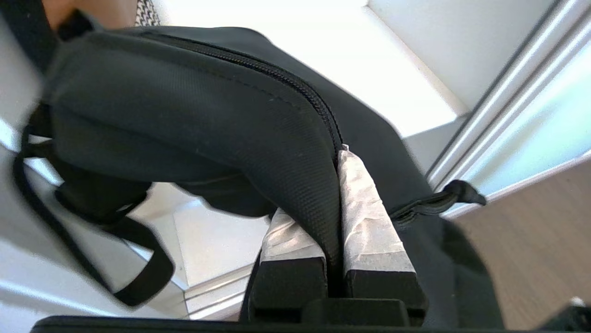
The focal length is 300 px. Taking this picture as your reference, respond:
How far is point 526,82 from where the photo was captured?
53.9 cm

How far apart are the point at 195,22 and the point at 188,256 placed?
26.56 inches

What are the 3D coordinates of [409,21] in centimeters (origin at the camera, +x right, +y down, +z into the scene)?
(31.2, -40.6, 82.0)

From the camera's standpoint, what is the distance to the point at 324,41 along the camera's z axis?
0.883m

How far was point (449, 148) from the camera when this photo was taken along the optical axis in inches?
30.19

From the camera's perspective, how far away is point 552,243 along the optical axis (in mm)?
1108

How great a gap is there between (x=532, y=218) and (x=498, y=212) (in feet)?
0.427

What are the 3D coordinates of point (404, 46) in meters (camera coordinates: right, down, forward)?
(0.315, -0.358, 0.868)

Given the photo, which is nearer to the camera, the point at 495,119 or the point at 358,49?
the point at 495,119

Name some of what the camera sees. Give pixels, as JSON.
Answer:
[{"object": "black fabric bag", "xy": [194, 116]}]

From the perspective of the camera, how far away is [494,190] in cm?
93.4

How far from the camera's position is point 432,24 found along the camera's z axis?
74.3 cm

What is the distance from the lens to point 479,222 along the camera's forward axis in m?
1.144

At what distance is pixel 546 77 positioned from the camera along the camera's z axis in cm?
50.1

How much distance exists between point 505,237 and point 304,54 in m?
0.993

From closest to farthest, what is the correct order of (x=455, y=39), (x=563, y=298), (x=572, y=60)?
(x=572, y=60) → (x=455, y=39) → (x=563, y=298)

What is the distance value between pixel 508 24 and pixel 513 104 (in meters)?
0.150
